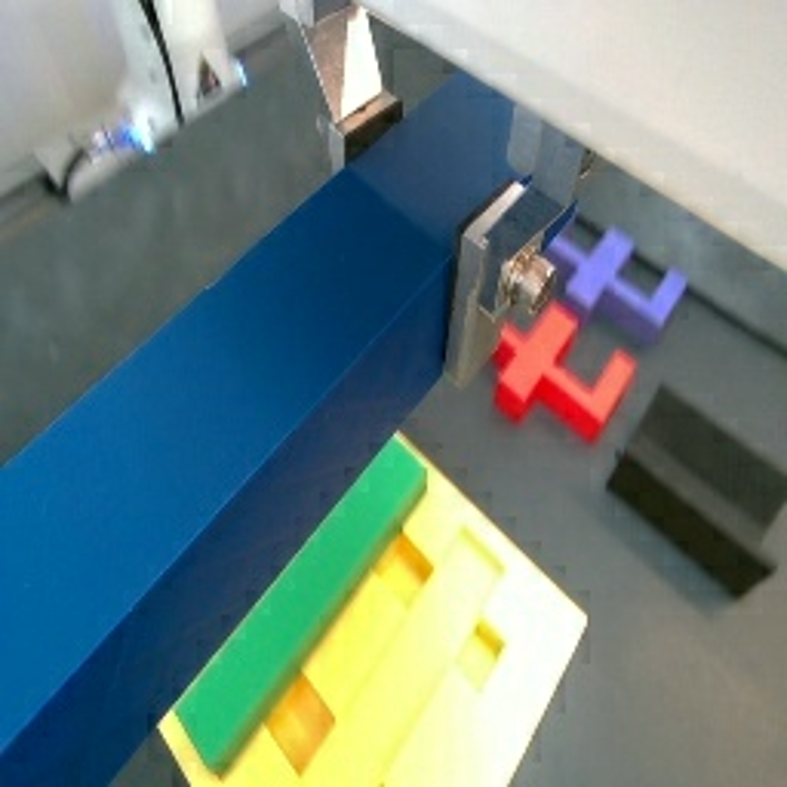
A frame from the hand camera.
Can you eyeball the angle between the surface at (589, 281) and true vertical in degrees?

89

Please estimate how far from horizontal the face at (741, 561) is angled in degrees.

89

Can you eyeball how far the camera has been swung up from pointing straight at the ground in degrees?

37

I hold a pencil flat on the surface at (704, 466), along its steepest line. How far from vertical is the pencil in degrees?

38

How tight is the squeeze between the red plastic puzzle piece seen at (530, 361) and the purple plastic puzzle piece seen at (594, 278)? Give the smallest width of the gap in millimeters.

17

